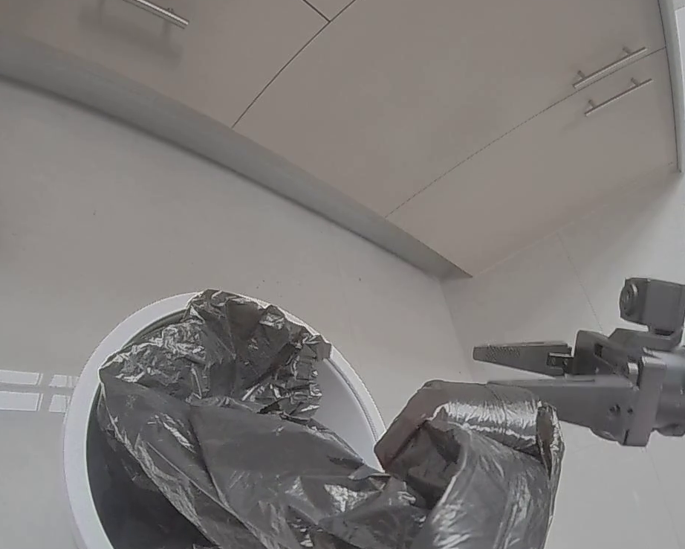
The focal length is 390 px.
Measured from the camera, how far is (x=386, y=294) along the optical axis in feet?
3.12

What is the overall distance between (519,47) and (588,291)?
613mm

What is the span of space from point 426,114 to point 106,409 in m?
0.67

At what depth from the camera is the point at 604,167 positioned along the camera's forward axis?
0.79 m

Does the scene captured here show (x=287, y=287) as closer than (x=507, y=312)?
Yes

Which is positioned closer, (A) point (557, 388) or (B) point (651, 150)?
(A) point (557, 388)

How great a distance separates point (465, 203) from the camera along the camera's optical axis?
87.2cm

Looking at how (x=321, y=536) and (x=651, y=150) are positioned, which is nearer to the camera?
(x=321, y=536)

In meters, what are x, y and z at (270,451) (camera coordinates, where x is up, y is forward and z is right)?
(-0.052, 0.111, -0.024)

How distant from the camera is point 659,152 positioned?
74.3 centimetres

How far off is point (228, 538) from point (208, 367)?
9.9 cm

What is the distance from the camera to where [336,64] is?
0.59m

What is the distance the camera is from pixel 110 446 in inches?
6.46

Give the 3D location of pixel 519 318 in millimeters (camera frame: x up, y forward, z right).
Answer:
(-104, 981, 479)

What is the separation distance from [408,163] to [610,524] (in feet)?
3.08

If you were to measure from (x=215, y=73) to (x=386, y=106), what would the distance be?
0.883 feet

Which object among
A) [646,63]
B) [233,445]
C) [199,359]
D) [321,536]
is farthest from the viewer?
[646,63]

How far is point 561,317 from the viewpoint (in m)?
0.90

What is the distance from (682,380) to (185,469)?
0.850ft

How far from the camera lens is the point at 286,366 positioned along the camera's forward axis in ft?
0.80

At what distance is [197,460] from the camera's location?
119 millimetres

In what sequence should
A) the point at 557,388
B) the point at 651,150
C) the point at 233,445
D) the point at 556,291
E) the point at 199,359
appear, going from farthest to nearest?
the point at 556,291, the point at 651,150, the point at 199,359, the point at 557,388, the point at 233,445

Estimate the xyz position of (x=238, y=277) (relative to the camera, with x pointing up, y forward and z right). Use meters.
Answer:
(0.000, 0.646, -0.167)
